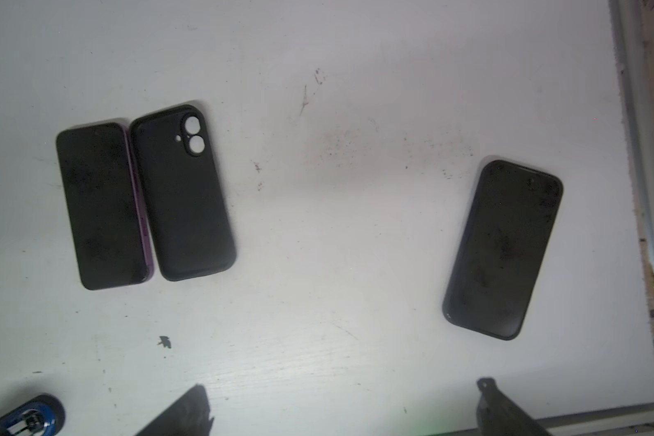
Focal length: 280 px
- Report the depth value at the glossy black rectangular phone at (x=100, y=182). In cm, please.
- Roughly 26.9 centimeters.
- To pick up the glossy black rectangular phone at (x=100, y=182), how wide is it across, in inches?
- Roughly 2.8 inches.
